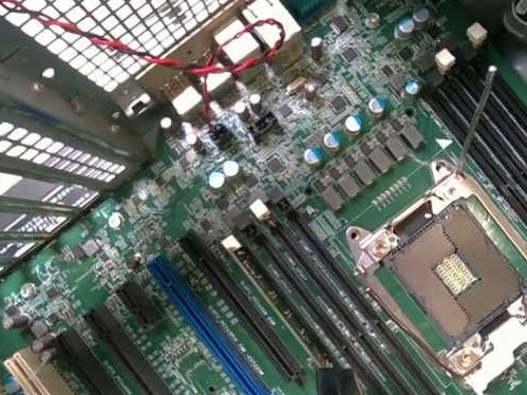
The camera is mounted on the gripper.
> Would a 3 in slot accommodate the empty CPU socket widthwise? (Y/N)
Y
> Find the distance between the empty CPU socket and the camera. (Unit: inches)
8.4
> Give me the depth of the ram. (Unit: inches)
8.4
